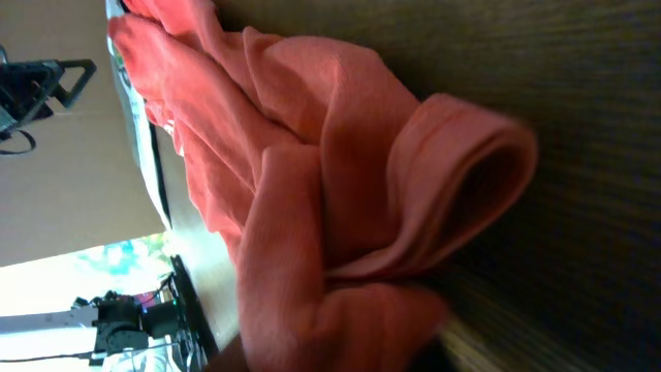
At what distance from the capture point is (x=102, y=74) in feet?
3.028

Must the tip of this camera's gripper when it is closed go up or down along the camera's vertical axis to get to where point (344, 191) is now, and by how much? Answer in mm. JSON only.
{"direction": "up", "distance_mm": 33}

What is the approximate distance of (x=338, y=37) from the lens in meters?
0.120

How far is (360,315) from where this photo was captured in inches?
3.00

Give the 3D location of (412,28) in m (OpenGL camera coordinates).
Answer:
(0.023, 0.043, -0.091)

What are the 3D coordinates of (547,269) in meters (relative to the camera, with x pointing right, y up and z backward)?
(0.047, -0.018, -0.070)

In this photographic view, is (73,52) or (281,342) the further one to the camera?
(73,52)

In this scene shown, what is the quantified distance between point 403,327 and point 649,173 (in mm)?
54

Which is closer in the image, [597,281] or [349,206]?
[597,281]

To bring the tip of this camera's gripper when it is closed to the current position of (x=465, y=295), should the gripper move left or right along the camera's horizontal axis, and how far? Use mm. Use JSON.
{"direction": "right", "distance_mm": 37}

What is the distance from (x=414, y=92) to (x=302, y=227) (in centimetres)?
4.9

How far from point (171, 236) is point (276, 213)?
900mm

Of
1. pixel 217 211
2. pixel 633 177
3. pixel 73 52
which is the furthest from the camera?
pixel 73 52

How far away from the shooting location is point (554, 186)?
67 mm

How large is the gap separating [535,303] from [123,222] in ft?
3.918

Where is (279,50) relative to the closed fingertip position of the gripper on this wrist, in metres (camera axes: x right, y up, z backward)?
(-0.018, 0.087, -0.035)

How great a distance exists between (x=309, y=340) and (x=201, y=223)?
1.336 ft

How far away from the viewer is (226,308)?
15.70 inches

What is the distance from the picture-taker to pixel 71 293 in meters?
2.233

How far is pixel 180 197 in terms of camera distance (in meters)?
0.602

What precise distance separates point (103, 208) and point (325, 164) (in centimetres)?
114.4

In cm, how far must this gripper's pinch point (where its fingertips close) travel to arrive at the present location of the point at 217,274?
34.8

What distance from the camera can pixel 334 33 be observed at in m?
0.122

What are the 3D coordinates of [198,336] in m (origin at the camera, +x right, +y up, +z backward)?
(-0.241, -0.284, -0.624)

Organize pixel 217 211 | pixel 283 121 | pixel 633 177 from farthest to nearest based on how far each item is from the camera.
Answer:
pixel 217 211 → pixel 283 121 → pixel 633 177

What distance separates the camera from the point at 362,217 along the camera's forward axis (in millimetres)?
91

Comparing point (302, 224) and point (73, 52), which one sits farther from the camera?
point (73, 52)
